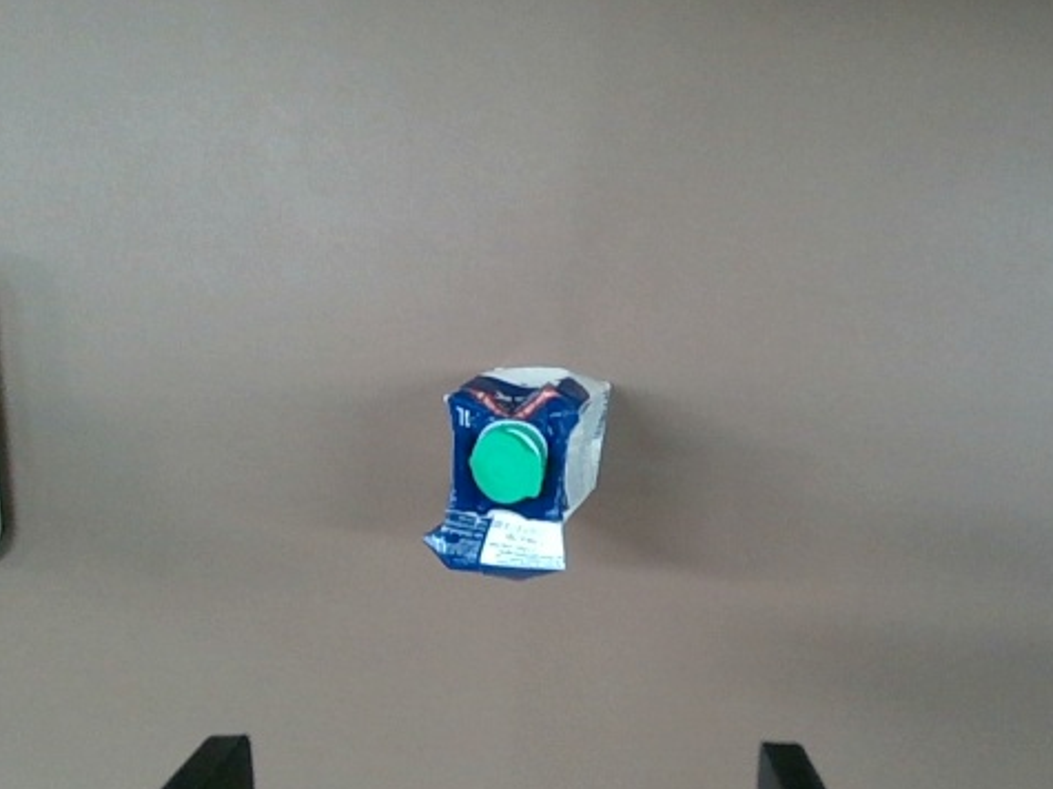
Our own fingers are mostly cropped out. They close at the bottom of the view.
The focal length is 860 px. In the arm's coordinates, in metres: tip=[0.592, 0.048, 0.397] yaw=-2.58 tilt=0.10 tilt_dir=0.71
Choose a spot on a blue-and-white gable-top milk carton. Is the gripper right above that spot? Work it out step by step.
Blue-and-white gable-top milk carton: at (528, 424)
Going straight down, the gripper lands at: (611, 462)
Gap right in the image ~ -0.025 m
Gap up in the image ~ 0.045 m
Image right, in the arm's axes = (cos(yaw), sin(yaw)) = (cos(-2.58), sin(-2.58)) = (-0.846, -0.533)
Image up, in the arm's axes = (-sin(yaw), cos(yaw)) = (0.533, -0.846)
Move = gap right * image right + gap up * image up = -0.025 * (-0.846, -0.533) + 0.045 * (0.533, -0.846) = (0.045, -0.025) m
Target = tip + move = (0.592, 0.048) + (0.045, -0.025) = (0.637, 0.023) m
Distance to move = sqrt(0.045**2 + (-0.025)**2) = 0.051 m
Lined up (within 0.02 m)? 0.051 >= 0.02, so no
